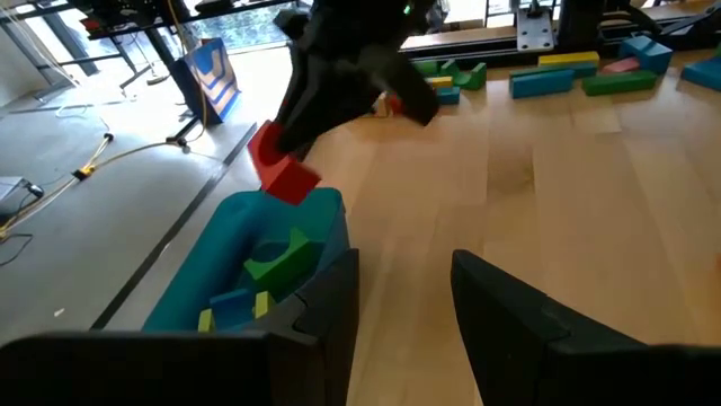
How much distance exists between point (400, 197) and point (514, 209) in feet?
0.384

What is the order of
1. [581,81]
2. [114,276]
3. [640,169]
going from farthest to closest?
1. [114,276]
2. [581,81]
3. [640,169]

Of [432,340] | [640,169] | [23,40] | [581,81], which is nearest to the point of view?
[432,340]

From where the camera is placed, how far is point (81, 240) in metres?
2.029

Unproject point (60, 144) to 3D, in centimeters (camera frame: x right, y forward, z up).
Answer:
(-262.5, 311.9, 53.6)

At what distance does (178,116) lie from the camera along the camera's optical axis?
302.1cm

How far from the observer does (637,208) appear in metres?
0.325

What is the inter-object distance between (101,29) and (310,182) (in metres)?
2.601

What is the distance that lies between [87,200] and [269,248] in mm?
2614

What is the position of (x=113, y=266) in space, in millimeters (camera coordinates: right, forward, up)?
(-1253, 1806, -298)

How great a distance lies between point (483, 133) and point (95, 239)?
228.3 cm

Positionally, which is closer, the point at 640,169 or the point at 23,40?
the point at 640,169

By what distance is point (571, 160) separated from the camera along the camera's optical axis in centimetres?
38.6

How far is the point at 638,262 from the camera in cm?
28.7

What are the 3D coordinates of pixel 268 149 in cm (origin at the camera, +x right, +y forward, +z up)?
(-7.3, 28.0, 4.4)

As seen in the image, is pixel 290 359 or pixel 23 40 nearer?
pixel 290 359

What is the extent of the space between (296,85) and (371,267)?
0.565 ft

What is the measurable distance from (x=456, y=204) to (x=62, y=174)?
3330 mm

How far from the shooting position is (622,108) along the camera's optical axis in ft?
1.413

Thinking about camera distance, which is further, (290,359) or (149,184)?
(149,184)

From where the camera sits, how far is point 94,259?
6.189 ft

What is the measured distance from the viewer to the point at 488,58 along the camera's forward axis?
1.862 feet

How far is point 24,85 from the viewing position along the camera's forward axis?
398.8cm
